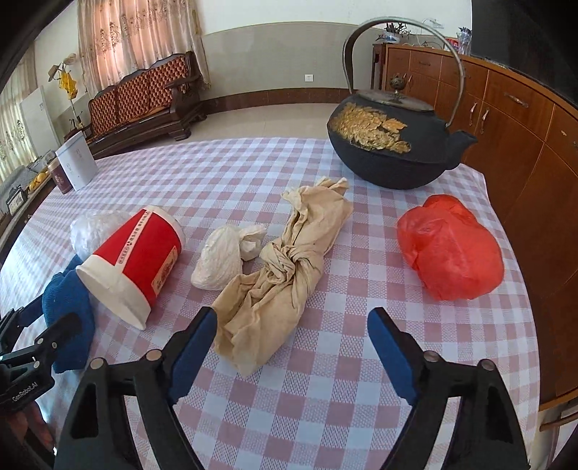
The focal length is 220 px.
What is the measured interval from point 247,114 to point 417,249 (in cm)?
226.5

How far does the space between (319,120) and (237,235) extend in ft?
6.01

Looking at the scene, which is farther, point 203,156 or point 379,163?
point 203,156

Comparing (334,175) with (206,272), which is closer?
(206,272)

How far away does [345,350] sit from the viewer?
0.401 ft

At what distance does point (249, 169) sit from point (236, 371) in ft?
0.75

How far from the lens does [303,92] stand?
1897mm

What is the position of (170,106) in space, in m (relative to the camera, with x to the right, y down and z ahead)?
(-1.016, -1.195, 1.372)

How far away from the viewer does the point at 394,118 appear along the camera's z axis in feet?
0.51

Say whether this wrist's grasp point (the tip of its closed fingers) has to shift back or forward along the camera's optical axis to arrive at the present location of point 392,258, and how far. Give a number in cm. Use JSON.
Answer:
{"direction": "forward", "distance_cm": 3.3}

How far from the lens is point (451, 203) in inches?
5.37

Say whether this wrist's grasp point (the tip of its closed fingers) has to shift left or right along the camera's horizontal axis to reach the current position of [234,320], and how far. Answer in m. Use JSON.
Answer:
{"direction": "left", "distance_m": 0.033}

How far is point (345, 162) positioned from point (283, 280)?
16.0 cm

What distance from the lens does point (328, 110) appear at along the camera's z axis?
1799mm

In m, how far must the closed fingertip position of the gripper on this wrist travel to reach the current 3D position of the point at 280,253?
0.04

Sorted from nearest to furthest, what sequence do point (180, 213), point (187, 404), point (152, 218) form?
point (187, 404) → point (152, 218) → point (180, 213)

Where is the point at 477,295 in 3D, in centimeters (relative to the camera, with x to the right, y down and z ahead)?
(11.8, 2.9, 10.1)

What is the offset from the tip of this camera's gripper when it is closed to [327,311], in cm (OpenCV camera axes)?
(2.2, 0.4, 1.1)

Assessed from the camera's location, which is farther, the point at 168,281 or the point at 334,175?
the point at 334,175

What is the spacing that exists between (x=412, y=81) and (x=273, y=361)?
5.603 feet

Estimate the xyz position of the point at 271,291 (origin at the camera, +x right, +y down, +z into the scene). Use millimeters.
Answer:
(-11, 24, 126)

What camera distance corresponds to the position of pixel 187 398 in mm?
105

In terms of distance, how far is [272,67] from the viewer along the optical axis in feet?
5.47

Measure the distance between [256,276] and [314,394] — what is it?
8.1 cm

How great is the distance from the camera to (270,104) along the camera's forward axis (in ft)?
6.56

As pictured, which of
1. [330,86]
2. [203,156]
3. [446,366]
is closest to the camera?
[446,366]

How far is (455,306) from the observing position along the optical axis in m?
0.13
